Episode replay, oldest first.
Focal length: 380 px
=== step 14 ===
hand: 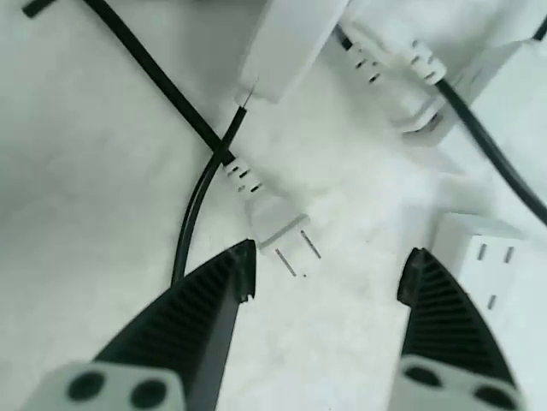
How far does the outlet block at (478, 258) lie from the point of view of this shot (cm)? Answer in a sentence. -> The camera is separated from the outlet block at (478, 258) by 16 centimetres.
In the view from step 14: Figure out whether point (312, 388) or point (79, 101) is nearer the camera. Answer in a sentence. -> Of point (79, 101) and point (312, 388), the camera is closer to point (79, 101).
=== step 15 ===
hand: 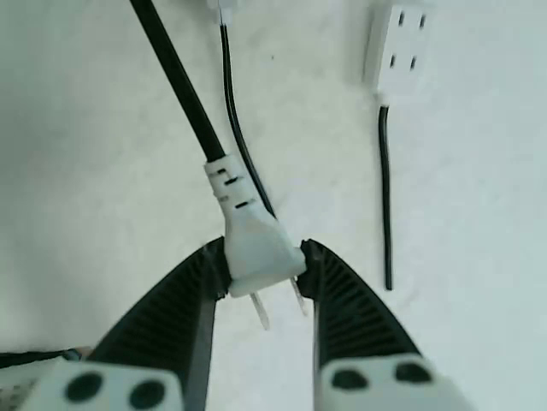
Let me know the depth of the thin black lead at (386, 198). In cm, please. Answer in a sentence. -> The thin black lead at (386, 198) has a depth from the camera of 25 centimetres.
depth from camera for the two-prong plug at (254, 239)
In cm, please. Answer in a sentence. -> In this image, the depth of the two-prong plug at (254, 239) is roughly 12 centimetres.
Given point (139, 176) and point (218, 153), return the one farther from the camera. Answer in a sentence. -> Of the two, point (139, 176) and point (218, 153), the farther is point (139, 176).
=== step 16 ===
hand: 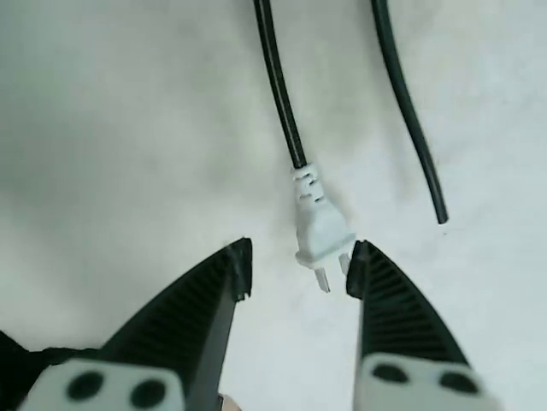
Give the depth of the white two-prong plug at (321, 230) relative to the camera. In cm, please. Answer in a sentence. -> The z-distance from the camera to the white two-prong plug at (321, 230) is 14 centimetres.
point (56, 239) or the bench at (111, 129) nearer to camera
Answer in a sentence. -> Checking point (56, 239) against the bench at (111, 129), the one with less depth is the bench at (111, 129).
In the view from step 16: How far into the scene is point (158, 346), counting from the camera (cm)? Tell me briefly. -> The camera is separated from point (158, 346) by 9 centimetres.
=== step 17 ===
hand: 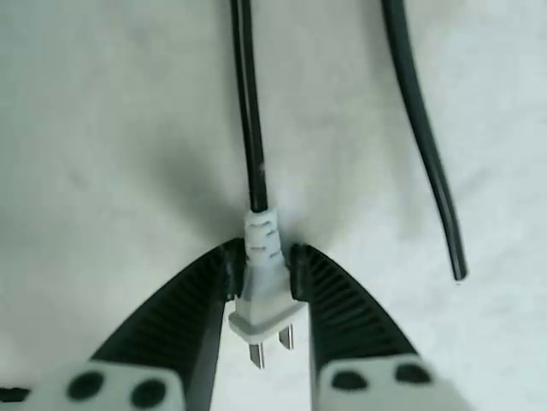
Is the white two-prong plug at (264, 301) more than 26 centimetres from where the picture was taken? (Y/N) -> N.
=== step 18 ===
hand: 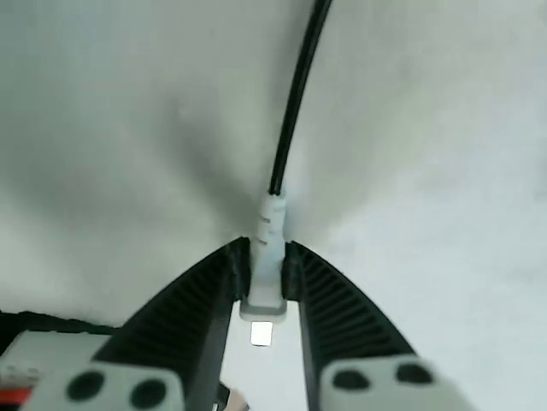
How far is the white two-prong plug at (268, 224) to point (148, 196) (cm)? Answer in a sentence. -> The 3D distance between the white two-prong plug at (268, 224) and point (148, 196) comes to 4 centimetres.
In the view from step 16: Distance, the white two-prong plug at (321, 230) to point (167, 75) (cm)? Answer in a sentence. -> Going straight from the white two-prong plug at (321, 230) to point (167, 75) covers 8 centimetres.
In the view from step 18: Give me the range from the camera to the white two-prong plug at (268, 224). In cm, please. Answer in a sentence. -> The distance between the lens and the white two-prong plug at (268, 224) is 11 centimetres.
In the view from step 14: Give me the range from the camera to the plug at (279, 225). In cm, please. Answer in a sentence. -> From the lens, the plug at (279, 225) is about 15 centimetres away.
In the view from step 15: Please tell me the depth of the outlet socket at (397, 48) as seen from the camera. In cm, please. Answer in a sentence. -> The scene depth at the outlet socket at (397, 48) is 23 centimetres.
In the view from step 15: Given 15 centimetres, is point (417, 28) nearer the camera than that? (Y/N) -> N.
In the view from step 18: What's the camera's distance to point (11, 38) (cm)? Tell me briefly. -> Point (11, 38) lies at roughly 10 centimetres from the camera.
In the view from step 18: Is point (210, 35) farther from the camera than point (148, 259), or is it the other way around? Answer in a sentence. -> Depth comparison of point (210, 35) and point (148, 259): the farther is point (148, 259).
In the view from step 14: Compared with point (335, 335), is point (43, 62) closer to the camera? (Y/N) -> Y.
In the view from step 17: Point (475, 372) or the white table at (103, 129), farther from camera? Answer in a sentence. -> Measured from the camera, the farther of point (475, 372) and the white table at (103, 129) is point (475, 372).
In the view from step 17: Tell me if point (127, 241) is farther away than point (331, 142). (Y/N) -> Y.
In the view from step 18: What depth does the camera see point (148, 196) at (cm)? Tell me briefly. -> Point (148, 196) is at a depth of 12 centimetres.
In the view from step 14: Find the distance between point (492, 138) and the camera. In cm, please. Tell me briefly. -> Along the camera's viewing axis, point (492, 138) is 14 centimetres out.
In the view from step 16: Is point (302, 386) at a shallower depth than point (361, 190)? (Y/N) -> N.
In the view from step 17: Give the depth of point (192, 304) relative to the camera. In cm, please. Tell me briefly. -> The distance between the lens and point (192, 304) is 10 centimetres.
